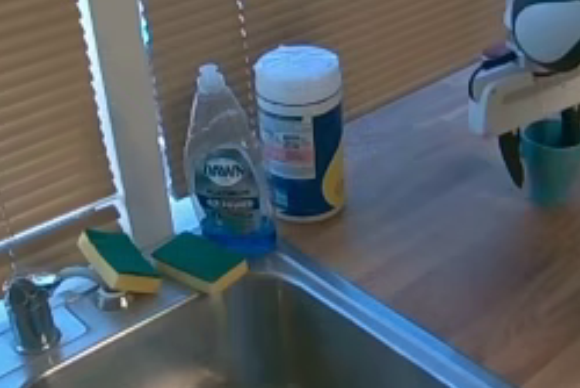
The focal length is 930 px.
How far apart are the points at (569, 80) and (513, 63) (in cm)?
8.5
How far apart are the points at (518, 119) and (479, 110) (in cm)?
5.8
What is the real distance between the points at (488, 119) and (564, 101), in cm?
11.4
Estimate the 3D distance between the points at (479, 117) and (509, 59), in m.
0.08
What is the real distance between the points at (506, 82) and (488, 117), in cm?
4.7
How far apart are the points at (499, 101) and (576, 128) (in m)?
0.15
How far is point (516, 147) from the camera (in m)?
1.16
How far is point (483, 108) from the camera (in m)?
1.10
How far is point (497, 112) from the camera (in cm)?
111.4
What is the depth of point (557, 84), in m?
1.14
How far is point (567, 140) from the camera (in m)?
1.22
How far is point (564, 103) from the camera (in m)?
1.16
